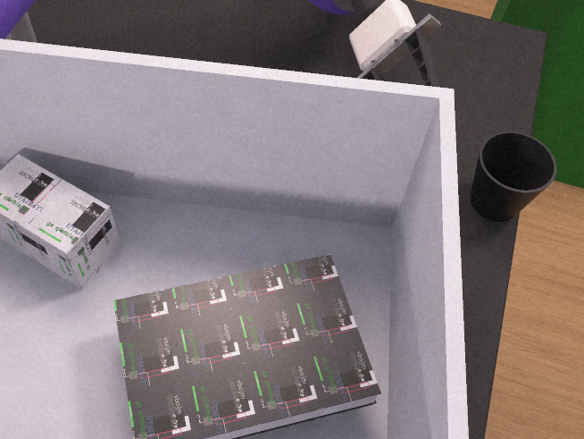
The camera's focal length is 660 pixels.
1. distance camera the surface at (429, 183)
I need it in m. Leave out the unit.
0.578
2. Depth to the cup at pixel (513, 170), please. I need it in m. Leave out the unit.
0.788
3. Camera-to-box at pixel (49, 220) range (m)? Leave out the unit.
0.650
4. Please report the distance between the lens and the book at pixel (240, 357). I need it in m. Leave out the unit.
0.604
